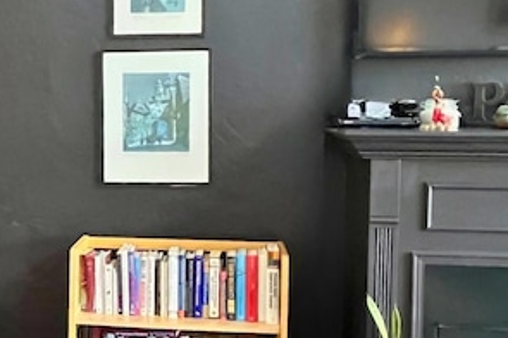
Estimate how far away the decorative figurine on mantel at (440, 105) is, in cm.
258.2
